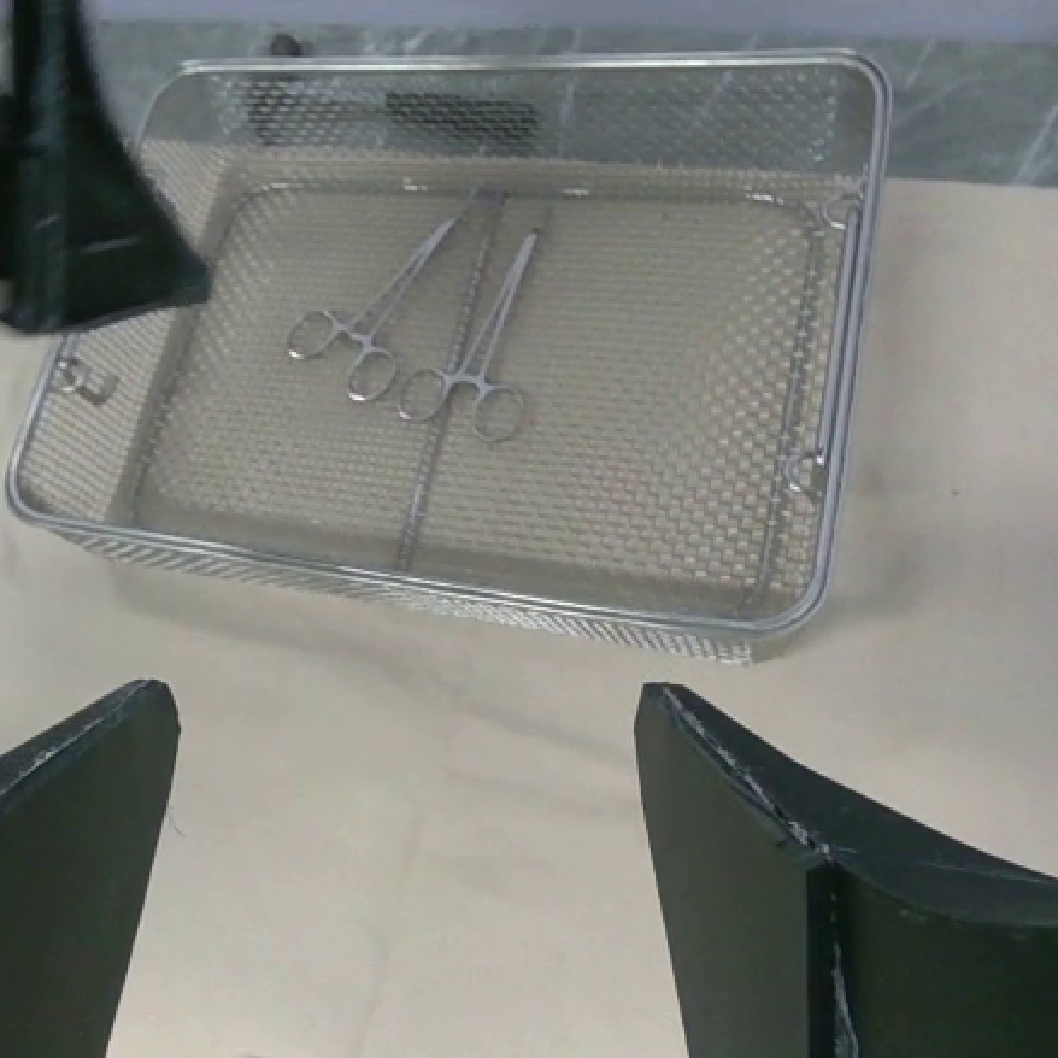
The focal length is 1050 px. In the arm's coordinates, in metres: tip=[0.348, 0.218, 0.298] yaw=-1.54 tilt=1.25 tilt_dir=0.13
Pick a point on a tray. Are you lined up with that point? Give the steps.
Tray: pixel (627, 529)
Spot straight below the gripper: (647, 874)
Error right in the image ≈ 0.000 m
Error up in the image ≈ 0.142 m
Image right, in the arm's axes = (cos(yaw), sin(yaw)) = (cos(-1.54), sin(-1.54)) = (0.031, -1.000)
Image up, in the arm's axes = (-sin(yaw), cos(yaw)) = (1.000, 0.031)
Move = error right × image right + error up × image up = 0.000 × (0.031, -1.000) + 0.142 × (1.000, 0.031) = (0.142, 0.004) m
Goal = tip + move = (0.348, 0.218) + (0.142, 0.004) = (0.490, 0.222) m
Length of the move = √(0.142² + 0.004²) = 0.142 m
Lined up (within 0.02 m)? 0.142 ≥ 0.02, so no
